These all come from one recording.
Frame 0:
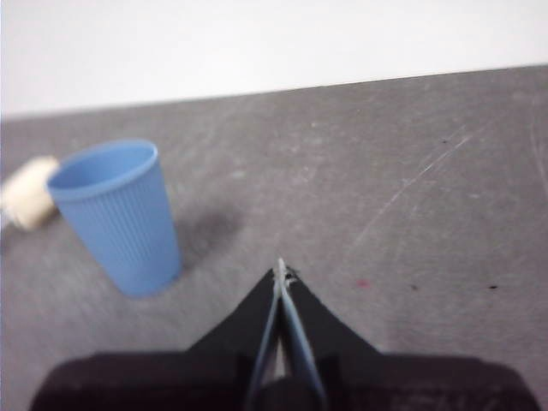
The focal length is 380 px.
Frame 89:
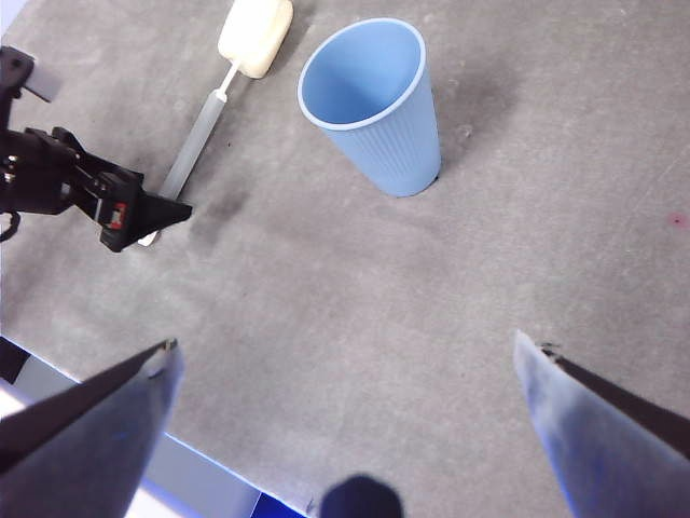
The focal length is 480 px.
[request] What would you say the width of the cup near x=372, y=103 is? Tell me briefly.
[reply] Somewhere near 8.1 centimeters.
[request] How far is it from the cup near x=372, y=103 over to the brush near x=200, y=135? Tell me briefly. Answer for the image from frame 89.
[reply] roughly 20.0 centimeters
